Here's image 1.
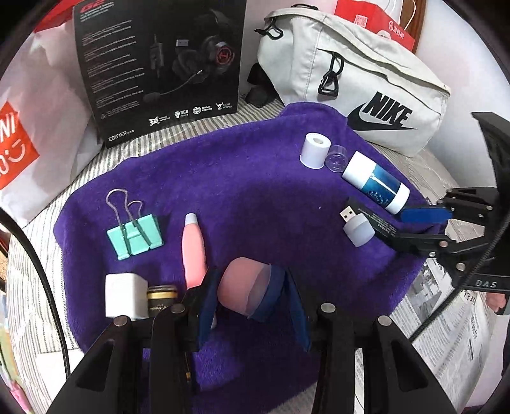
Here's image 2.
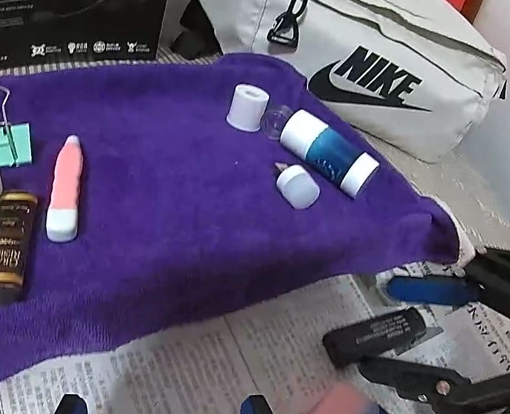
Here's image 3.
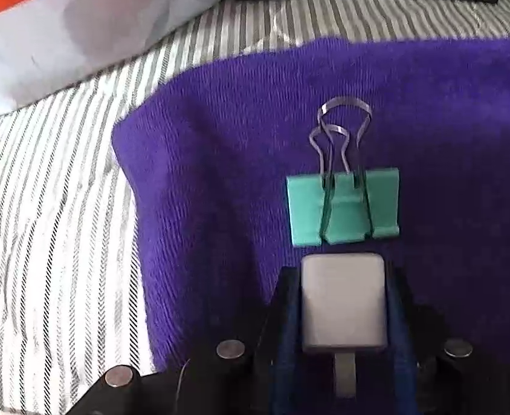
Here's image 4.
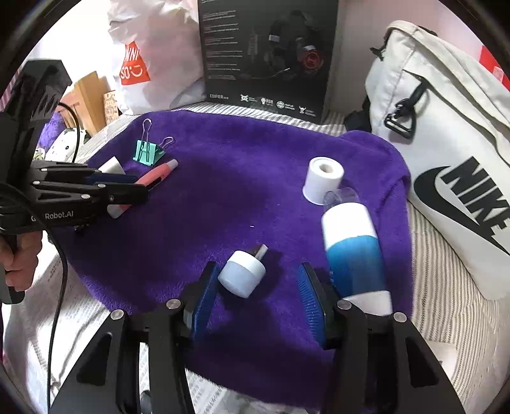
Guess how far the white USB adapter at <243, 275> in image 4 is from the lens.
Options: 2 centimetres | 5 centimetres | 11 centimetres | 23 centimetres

11 centimetres

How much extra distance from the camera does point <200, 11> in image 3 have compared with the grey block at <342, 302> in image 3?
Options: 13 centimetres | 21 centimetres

13 centimetres

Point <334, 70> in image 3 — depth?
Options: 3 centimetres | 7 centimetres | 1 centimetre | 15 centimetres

15 centimetres

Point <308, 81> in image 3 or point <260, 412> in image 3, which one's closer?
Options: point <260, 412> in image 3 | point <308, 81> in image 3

point <260, 412> in image 3

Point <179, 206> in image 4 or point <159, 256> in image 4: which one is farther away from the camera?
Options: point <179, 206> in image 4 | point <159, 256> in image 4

point <179, 206> in image 4

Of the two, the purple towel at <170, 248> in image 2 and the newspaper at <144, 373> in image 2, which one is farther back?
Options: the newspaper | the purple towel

the purple towel

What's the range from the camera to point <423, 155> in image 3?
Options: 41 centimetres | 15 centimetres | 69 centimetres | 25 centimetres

15 centimetres

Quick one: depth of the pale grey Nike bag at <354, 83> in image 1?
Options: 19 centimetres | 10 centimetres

19 centimetres

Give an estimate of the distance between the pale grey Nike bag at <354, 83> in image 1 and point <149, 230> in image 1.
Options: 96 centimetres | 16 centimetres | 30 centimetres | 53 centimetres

30 centimetres

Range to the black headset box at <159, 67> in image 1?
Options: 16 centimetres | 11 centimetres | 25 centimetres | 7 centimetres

16 centimetres

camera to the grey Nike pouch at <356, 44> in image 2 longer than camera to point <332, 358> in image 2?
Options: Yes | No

Yes

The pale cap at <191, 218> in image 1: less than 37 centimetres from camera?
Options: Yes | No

Yes

